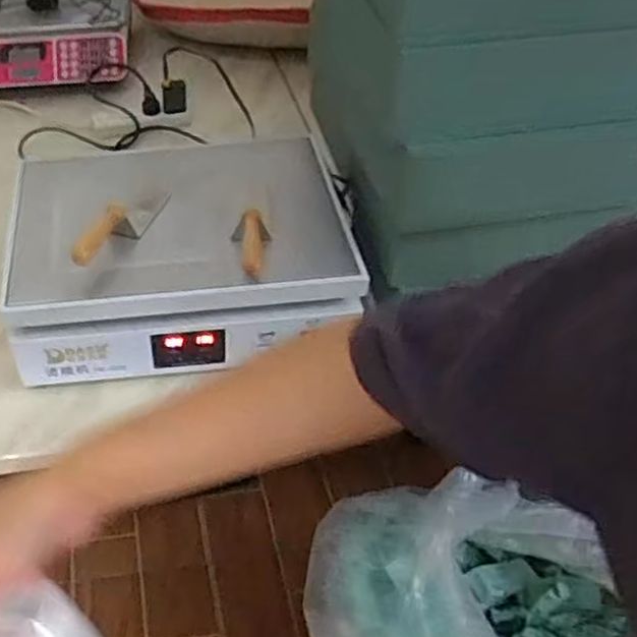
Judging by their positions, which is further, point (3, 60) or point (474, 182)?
point (3, 60)

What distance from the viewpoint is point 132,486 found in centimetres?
38.9

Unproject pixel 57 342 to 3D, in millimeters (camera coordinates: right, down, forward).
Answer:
(-312, 28, 790)

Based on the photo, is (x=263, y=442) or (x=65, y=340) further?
(x=65, y=340)

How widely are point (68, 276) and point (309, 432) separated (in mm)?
489

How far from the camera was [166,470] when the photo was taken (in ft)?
1.30

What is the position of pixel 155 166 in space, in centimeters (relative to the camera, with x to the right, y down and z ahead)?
(-23.1, -20.5, 96.2)

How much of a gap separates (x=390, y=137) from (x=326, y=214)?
155 mm

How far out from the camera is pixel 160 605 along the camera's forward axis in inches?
55.64

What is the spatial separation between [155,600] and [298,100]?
3.488ft

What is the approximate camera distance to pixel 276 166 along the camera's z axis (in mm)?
989

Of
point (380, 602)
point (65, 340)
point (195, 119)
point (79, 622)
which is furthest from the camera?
point (195, 119)

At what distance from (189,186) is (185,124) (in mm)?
425

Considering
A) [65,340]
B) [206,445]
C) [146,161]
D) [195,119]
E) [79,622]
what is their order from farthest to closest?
1. [195,119]
2. [146,161]
3. [65,340]
4. [206,445]
5. [79,622]

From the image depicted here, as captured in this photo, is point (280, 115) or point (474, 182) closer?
point (474, 182)

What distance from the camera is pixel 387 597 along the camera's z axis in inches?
42.75

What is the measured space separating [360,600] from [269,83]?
1.00m

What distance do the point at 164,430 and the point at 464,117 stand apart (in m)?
0.51

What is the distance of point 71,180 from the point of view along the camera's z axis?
0.89m

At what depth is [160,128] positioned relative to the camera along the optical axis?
1.31 meters

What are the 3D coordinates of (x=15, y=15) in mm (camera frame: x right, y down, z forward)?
(-613, -600, 1384)

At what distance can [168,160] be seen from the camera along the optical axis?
0.97 metres

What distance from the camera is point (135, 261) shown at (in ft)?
2.69
